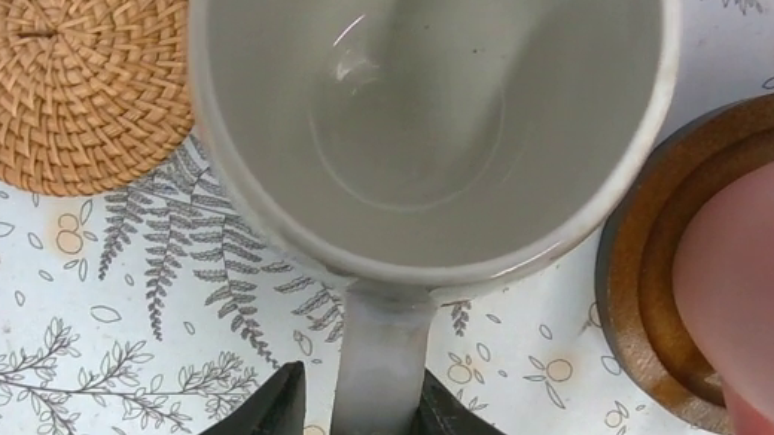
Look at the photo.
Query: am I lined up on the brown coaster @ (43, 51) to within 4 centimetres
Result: nope
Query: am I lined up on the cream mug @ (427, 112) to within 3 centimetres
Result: nope
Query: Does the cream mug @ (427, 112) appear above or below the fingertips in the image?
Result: above
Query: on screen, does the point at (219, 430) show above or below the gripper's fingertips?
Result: below
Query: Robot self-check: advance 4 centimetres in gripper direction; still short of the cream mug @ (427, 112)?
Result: yep
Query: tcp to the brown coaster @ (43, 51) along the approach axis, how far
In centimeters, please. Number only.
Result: 9.2
